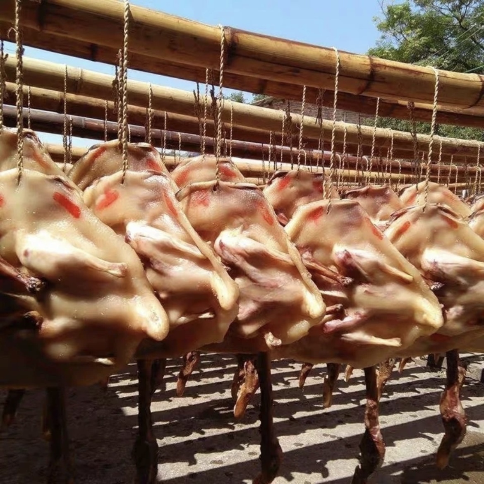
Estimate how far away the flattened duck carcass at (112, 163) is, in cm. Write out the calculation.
Endpoints: (68, 173), (161, 158)
Physical size ≈ 34.2 cm
Apparent size = √((161 - 68)² + (173 - 158)²) = 94 px
Focal length ≈ 500 px
Depth = focal length · physical size / apparent size = 500 · 34.2 / 94 = 181.9 cm
